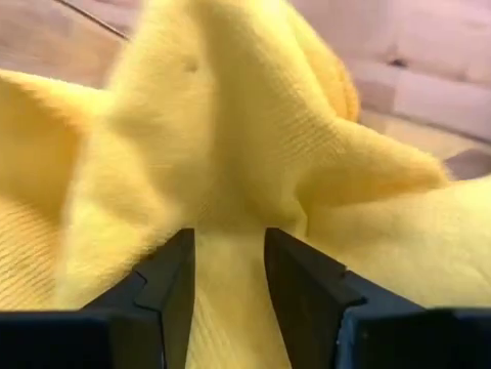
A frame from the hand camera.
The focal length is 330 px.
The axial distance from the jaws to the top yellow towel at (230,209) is 0.01 metres.
